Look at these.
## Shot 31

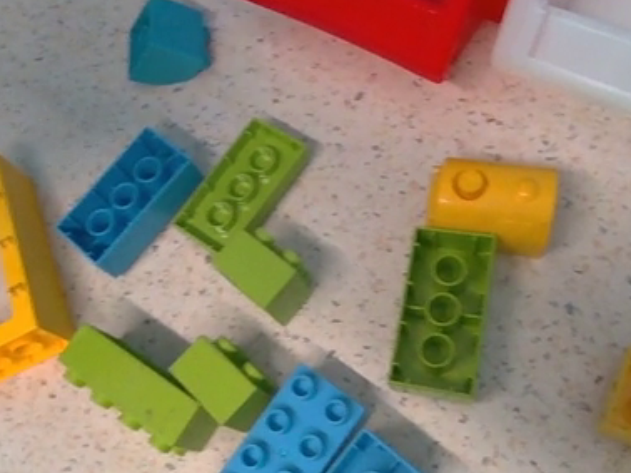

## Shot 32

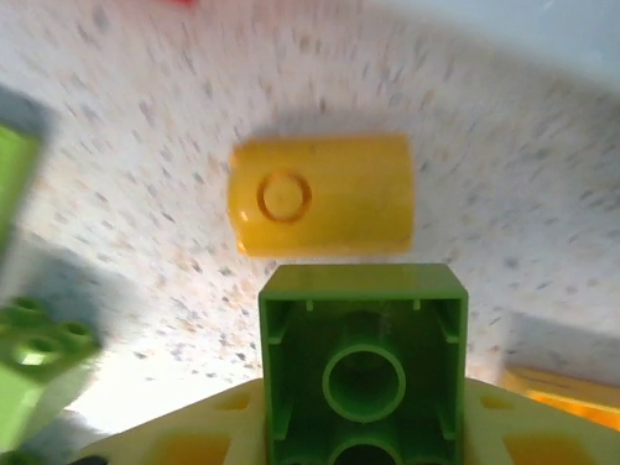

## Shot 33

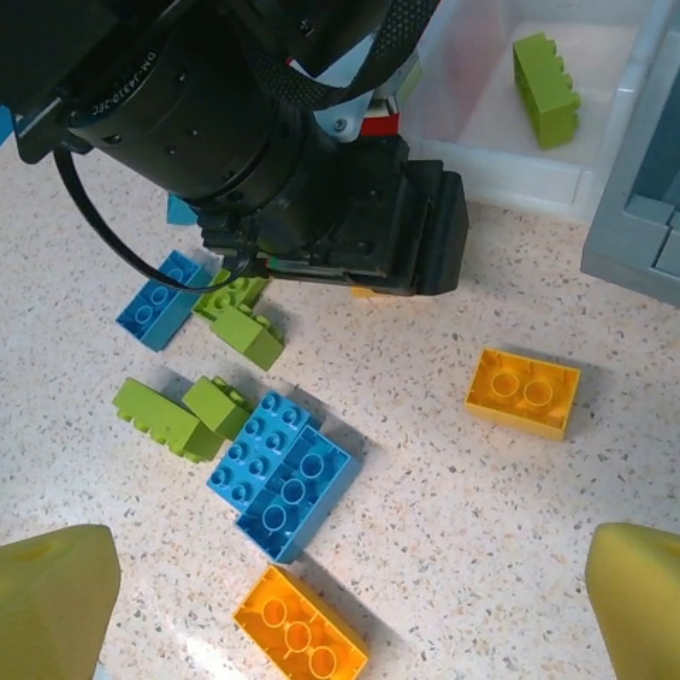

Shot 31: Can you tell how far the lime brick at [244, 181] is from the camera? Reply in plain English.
The lime brick at [244, 181] lies at roughly 30.0 cm from the camera.
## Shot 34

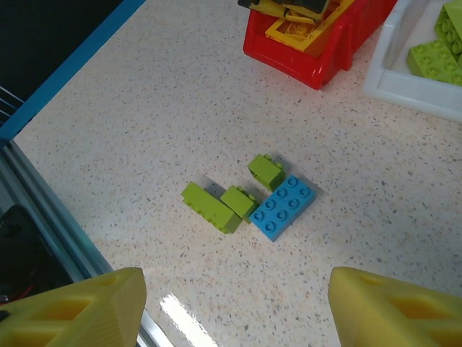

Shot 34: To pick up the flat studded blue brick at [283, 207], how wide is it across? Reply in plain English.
The breadth of the flat studded blue brick at [283, 207] is about 3.3 cm.
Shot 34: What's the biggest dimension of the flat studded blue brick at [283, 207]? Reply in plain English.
The real-world length of the flat studded blue brick at [283, 207] comes to approximately 6.5 cm.
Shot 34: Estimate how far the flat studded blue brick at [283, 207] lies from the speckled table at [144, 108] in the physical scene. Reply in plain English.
Taking depth into account, the speckled table at [144, 108] and the flat studded blue brick at [283, 207] are 26.4 cm apart.
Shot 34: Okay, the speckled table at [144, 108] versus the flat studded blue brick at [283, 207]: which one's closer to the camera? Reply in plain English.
For the speckled table at [144, 108] versus the flat studded blue brick at [283, 207], closer to the camera is the flat studded blue brick.
